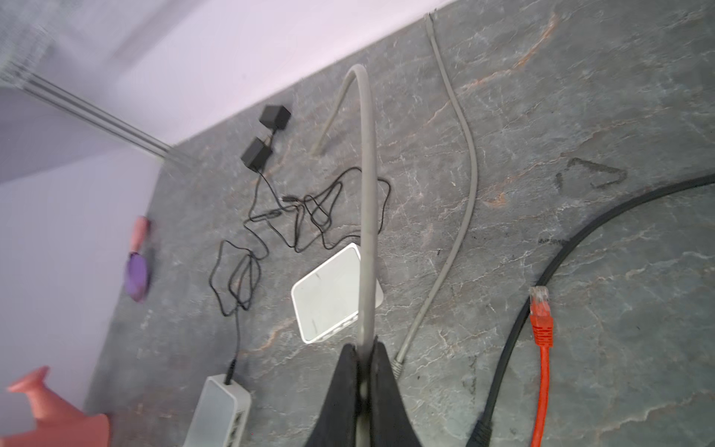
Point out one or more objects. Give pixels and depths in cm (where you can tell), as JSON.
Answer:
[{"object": "white switch", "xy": [216, 414], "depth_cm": 31.2}, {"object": "grey cable", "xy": [368, 194]}]

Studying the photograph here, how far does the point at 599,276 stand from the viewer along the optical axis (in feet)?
0.661

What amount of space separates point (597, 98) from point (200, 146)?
0.734 m

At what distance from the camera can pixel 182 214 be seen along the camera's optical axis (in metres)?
0.557

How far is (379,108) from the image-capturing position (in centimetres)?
37.3

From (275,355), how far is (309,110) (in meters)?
0.371

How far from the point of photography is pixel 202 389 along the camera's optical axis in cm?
36.5

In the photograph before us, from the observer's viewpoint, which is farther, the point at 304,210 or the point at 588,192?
the point at 304,210

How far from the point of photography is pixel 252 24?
43.7 cm

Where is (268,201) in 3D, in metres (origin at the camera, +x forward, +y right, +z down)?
(0.427, -0.158, -0.021)

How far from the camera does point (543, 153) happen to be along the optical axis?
249 millimetres

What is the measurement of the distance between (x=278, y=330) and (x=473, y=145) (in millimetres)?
323

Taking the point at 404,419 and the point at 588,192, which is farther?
the point at 588,192

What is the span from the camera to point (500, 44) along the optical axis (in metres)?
0.310

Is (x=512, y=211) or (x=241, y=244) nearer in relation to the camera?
(x=512, y=211)

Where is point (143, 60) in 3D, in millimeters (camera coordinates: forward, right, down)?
(505, -440, -292)

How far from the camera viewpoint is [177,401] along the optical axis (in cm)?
38.2

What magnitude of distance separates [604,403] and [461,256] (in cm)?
13.6
